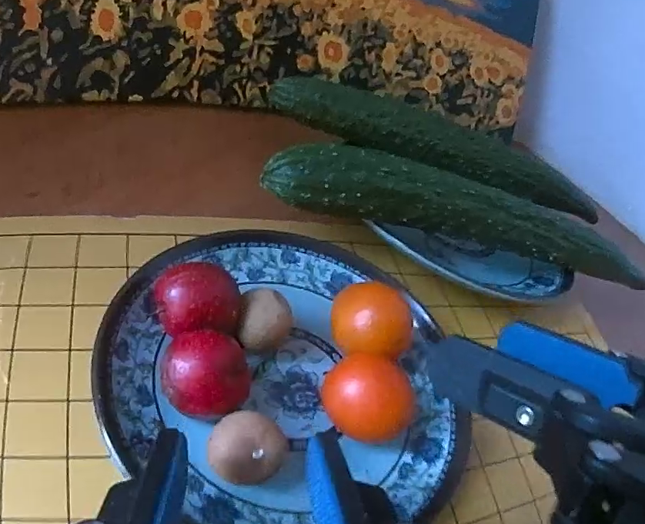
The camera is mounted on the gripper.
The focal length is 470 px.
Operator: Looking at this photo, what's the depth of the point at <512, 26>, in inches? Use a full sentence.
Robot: In this image, the depth of the point at <512, 26> is roughly 15.8 in.
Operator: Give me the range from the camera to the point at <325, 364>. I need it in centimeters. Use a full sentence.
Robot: The camera sees the point at <325, 364> at a depth of 19.0 cm.
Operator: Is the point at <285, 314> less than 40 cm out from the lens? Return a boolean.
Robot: True
